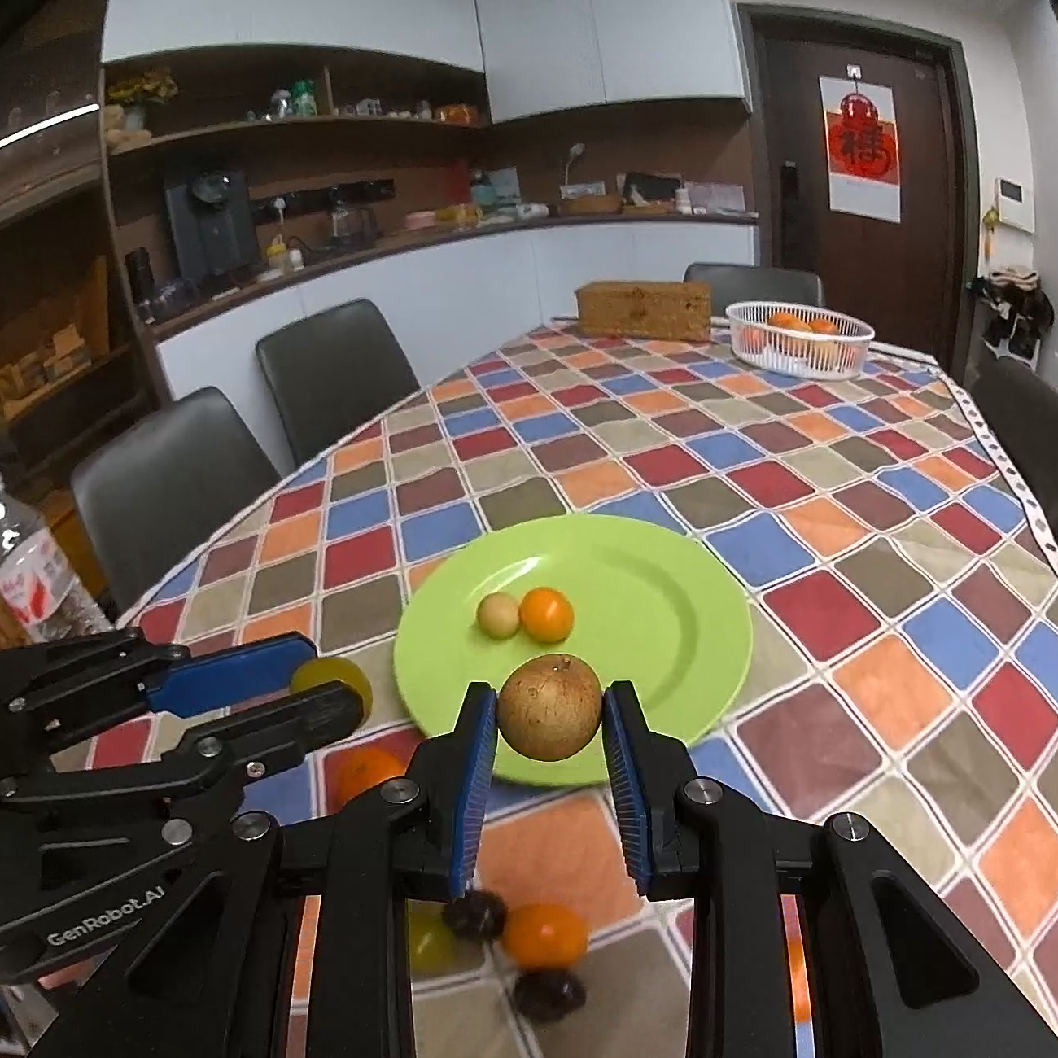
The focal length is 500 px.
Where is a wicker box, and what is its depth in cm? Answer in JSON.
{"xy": [612, 306], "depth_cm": 86.3}
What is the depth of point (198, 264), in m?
0.95
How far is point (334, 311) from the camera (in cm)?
103.2
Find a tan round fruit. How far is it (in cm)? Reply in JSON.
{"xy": [548, 703], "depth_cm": 11.6}
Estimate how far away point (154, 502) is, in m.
0.68
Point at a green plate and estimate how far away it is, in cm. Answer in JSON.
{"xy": [662, 615], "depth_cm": 31.9}
